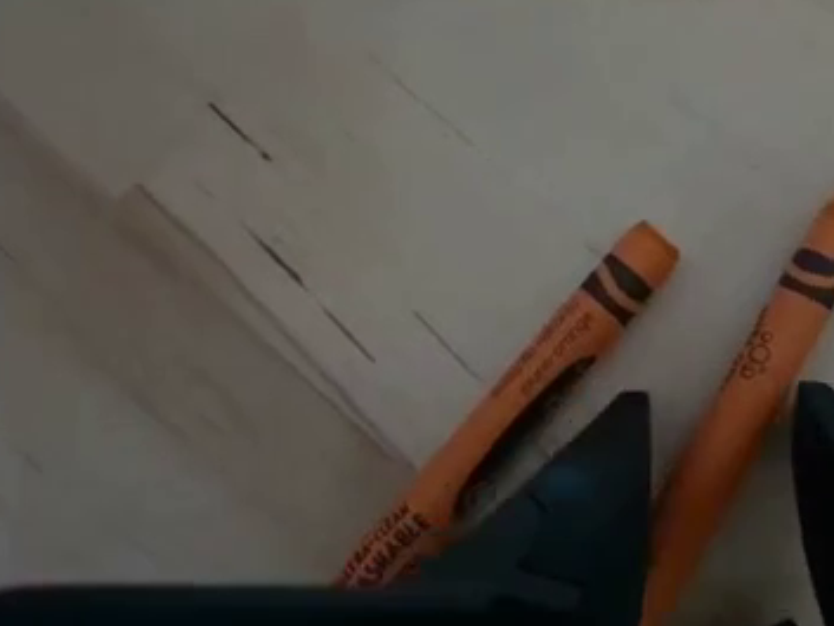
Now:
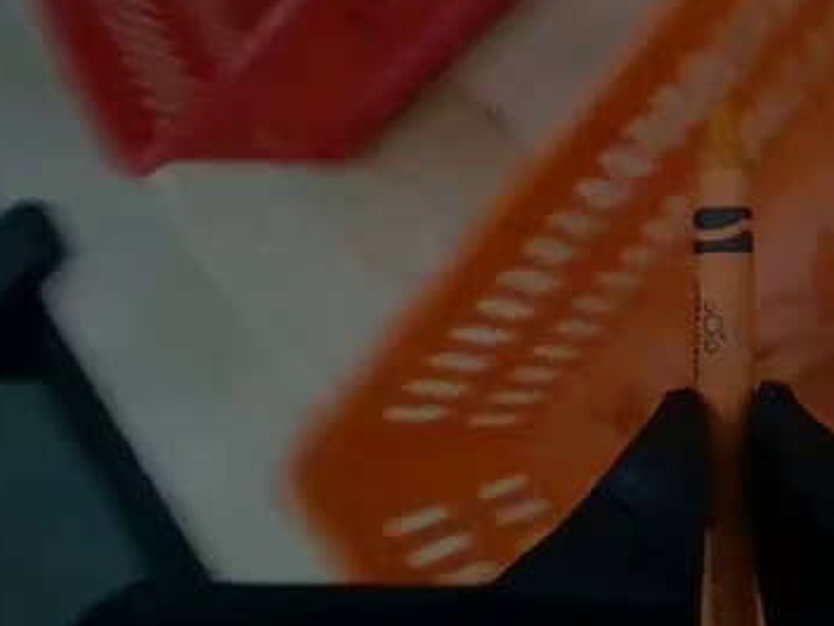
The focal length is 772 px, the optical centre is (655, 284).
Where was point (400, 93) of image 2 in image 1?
out of view
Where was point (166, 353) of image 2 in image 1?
out of view
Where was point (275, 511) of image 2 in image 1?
out of view
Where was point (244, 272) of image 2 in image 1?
out of view
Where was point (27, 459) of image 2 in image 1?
out of view
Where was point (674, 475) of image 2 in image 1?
on the gripper
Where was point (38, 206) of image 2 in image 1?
out of view
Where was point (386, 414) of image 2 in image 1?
out of view
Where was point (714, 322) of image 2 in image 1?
moved
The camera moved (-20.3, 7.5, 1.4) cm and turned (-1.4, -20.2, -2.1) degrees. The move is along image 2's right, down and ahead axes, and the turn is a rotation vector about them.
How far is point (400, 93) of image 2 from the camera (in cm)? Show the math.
Same point in image 1: out of view, so can't triangulate
Depth ≈ 19.5 cm
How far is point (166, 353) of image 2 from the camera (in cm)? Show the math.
Same point in image 1: out of view, so can't triangulate
Depth ≈ 22.5 cm
